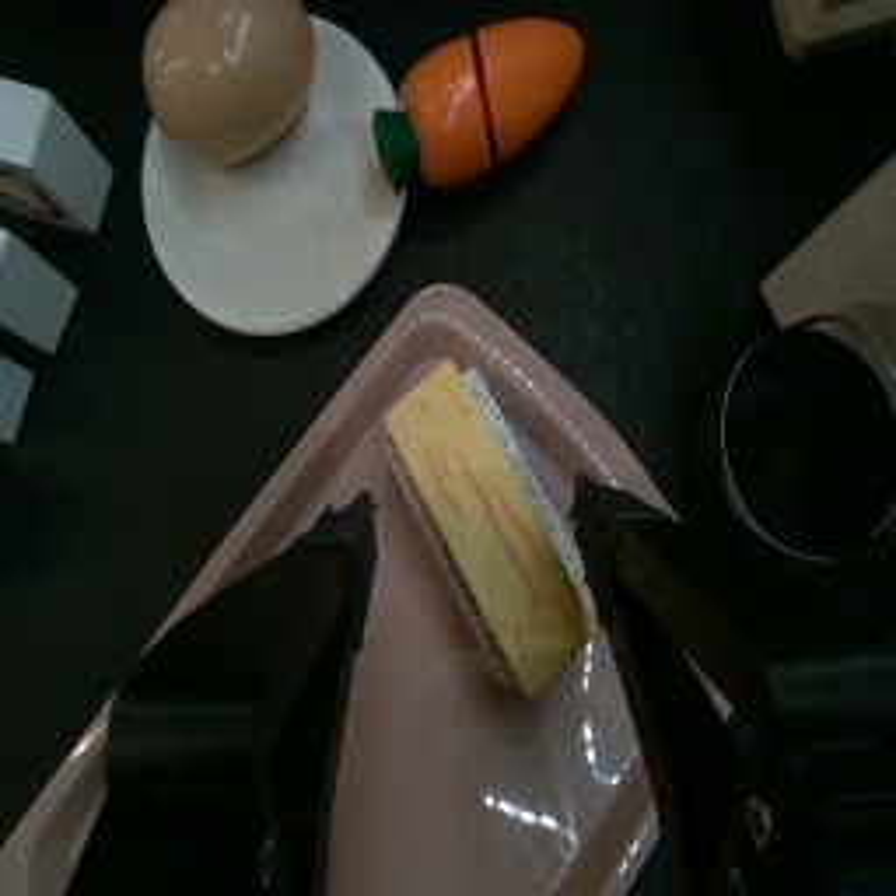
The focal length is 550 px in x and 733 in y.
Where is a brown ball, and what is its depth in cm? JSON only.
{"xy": [225, 71], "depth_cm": 17.9}
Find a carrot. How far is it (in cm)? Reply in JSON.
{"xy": [488, 89], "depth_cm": 19.1}
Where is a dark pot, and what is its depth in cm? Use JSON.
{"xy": [824, 439], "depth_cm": 19.1}
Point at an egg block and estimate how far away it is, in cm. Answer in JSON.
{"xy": [488, 526], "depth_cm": 16.2}
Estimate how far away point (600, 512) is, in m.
0.125
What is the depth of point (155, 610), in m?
0.193
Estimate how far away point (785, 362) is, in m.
0.183
